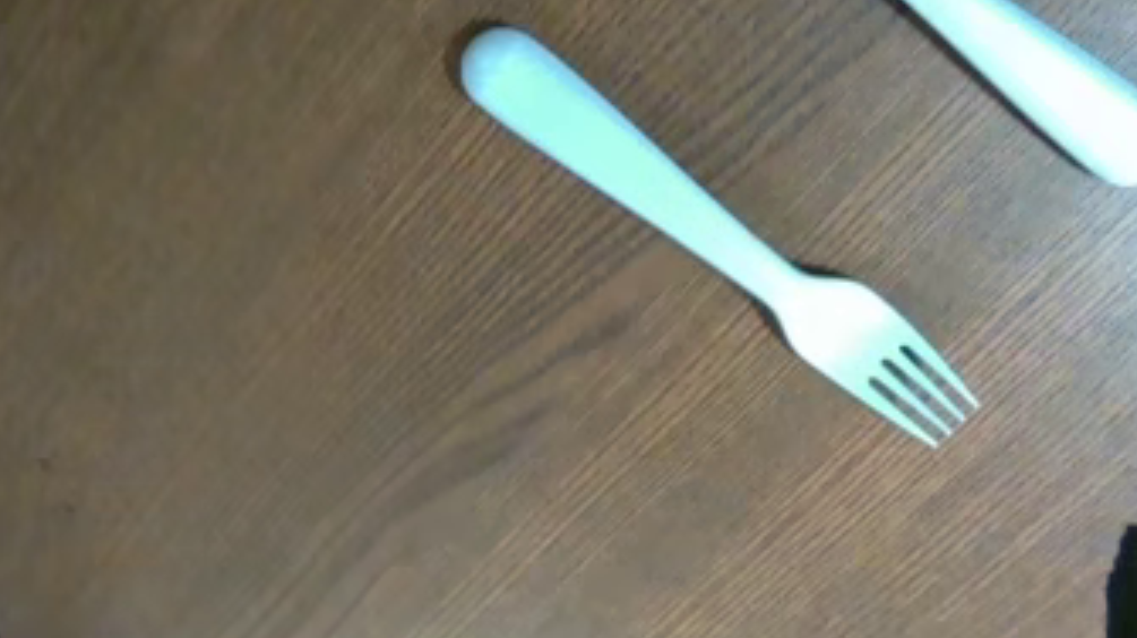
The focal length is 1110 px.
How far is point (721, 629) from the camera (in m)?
0.33
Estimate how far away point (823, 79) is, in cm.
28.2
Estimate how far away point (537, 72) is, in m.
0.28
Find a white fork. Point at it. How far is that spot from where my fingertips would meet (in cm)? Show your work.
Where the fingertips would meet: pixel (517, 600), depth ≈ 9.5 cm
White fork: pixel (843, 324), depth ≈ 29.2 cm
Forward = object depth - fingertip depth = 29.2 - 9.5 = 19.7 cm
Right of the fingertips ≈ 8.6 cm
Down from the fingertips ≈ -0.1 cm
Straight-line distance = √(forward² + right² + down²) = √(19.7² + 8.6² + (-0.1)²) = 21.5 cm
